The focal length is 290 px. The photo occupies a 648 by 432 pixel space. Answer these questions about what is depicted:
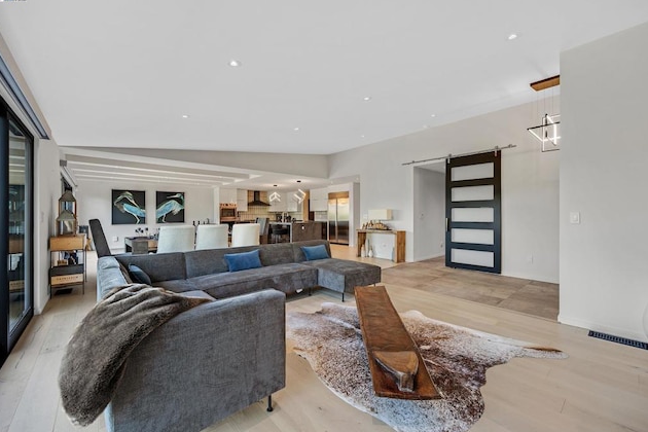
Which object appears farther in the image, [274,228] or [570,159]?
[274,228]

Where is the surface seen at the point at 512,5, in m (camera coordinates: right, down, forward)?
(1.57, -1.75, 2.38)

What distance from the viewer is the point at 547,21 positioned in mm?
2628

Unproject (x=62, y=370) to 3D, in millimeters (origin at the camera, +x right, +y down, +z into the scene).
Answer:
(-1062, 628, 1154)

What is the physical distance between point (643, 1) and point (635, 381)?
309 cm

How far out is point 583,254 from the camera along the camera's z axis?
3078 millimetres

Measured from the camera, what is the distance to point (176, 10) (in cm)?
210

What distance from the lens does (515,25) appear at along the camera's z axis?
2.66 meters

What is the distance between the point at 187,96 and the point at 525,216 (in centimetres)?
582

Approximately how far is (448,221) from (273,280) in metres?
4.35

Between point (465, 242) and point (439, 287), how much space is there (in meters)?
1.90

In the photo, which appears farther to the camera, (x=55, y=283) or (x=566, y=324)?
(x=55, y=283)

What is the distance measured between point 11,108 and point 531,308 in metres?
6.03

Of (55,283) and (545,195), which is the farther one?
(545,195)

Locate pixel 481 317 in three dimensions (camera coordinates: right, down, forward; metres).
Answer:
(1.85, 1.19, 3.35)

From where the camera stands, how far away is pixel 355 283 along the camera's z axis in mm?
3950

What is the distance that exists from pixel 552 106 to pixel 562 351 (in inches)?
164

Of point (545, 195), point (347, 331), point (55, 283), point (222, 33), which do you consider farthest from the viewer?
point (545, 195)

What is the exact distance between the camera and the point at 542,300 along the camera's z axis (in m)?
3.94

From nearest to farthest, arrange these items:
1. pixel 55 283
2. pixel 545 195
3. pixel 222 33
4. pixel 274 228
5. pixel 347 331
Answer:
pixel 222 33 → pixel 347 331 → pixel 55 283 → pixel 545 195 → pixel 274 228

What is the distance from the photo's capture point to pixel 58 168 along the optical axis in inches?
188

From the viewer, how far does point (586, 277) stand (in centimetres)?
306

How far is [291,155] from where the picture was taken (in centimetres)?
832
